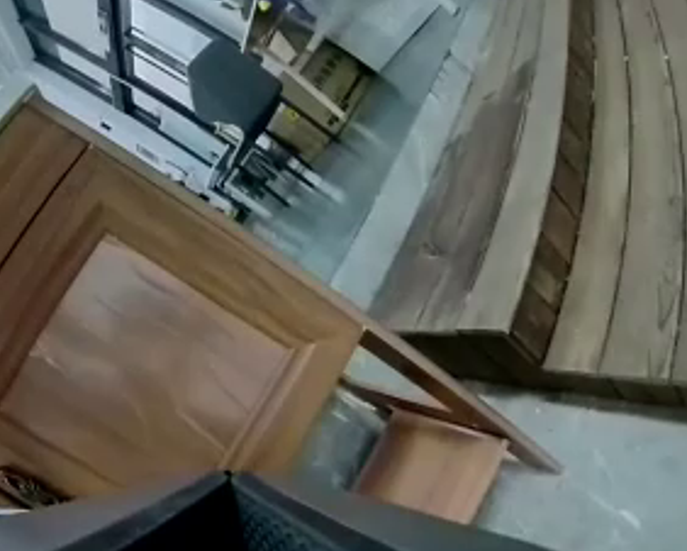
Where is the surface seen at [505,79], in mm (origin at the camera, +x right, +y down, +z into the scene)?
(406, -463, 848)

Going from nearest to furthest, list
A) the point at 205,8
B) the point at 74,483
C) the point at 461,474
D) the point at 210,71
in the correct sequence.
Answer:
the point at 74,483, the point at 461,474, the point at 210,71, the point at 205,8

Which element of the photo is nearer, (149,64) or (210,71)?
(210,71)

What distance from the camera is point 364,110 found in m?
1.926

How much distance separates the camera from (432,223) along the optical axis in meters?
0.772

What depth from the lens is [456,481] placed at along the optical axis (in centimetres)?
44.8

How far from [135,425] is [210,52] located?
1759 millimetres

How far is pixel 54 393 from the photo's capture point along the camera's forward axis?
211mm

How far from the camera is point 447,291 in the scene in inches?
23.62

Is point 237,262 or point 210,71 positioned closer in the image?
point 237,262

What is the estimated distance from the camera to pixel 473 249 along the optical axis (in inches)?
23.90

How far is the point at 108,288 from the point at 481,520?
22.82 inches

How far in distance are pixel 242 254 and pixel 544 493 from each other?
511 millimetres

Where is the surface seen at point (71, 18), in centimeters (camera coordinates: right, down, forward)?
(-303.0, -325.1, 314.8)

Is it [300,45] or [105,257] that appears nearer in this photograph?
[105,257]

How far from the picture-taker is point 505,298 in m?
0.489

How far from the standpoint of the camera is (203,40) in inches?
120.54

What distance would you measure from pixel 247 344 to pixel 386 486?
383mm

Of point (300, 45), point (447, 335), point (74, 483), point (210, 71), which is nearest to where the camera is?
point (74, 483)

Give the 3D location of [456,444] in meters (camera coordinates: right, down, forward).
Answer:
(0.162, 0.225, 0.484)

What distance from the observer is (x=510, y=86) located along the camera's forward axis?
2.664ft

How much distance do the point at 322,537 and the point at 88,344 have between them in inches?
9.68

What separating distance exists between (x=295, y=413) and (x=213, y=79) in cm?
166.4
